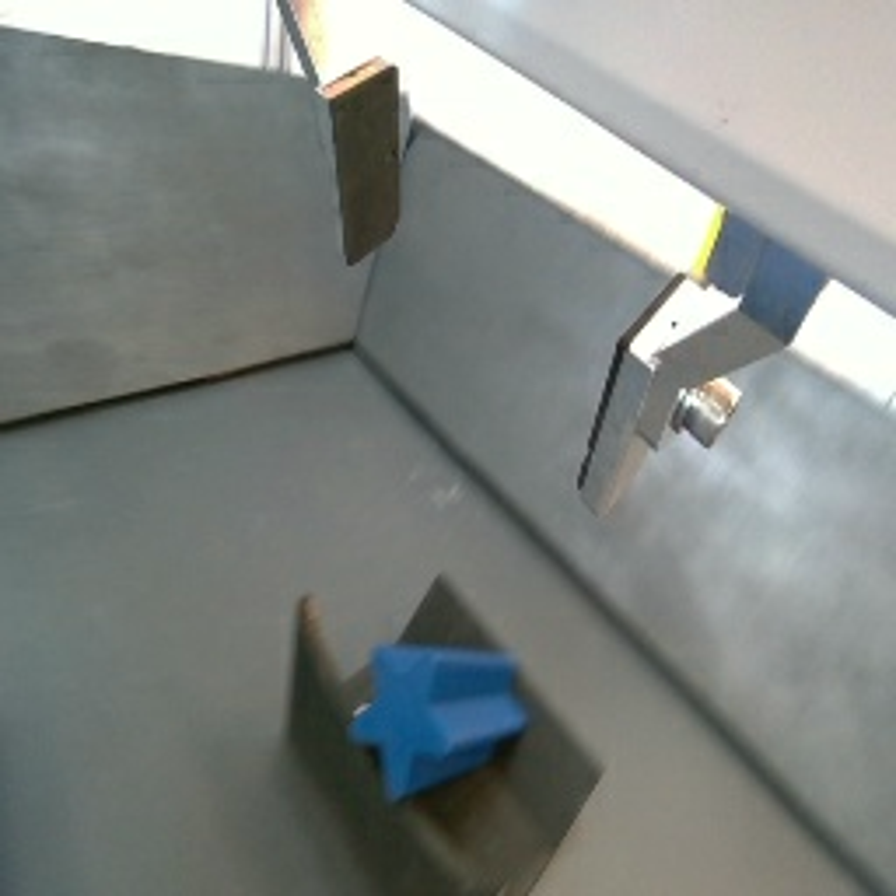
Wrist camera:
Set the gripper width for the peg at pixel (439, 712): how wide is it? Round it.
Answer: roughly 6cm
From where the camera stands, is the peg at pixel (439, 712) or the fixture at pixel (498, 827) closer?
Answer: the peg
